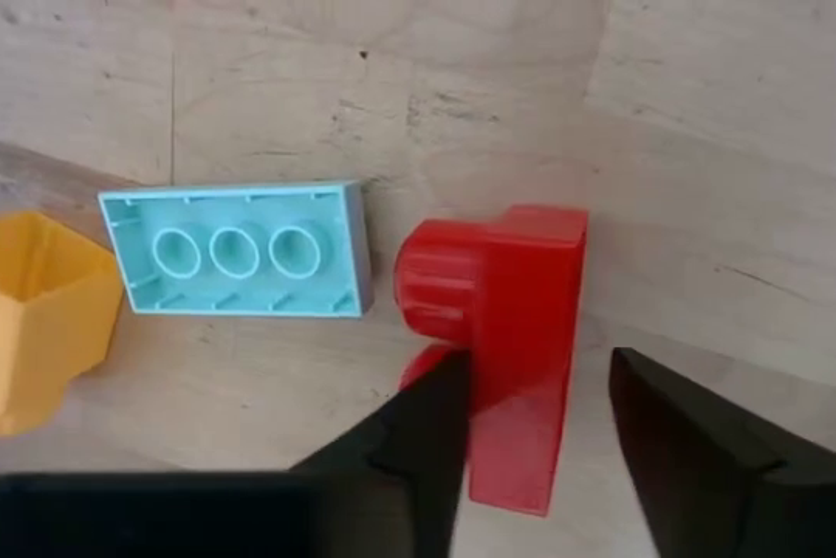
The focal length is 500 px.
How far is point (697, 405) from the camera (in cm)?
7.5
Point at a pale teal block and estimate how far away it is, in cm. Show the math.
Pixel: (234, 250)
Edge pixels: (115, 250), (369, 250)
Size in pixels = 369 - 115 = 254 px
Actual size ~ 6.4 cm
Distance = focal length * actual size / size in pixels = 500 * 6.4 / 254 = 12.6 cm
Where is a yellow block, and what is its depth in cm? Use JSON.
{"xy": [47, 316], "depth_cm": 11.9}
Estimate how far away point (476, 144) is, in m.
0.114
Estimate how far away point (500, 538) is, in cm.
15.3
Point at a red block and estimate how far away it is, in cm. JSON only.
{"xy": [511, 349], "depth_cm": 9.4}
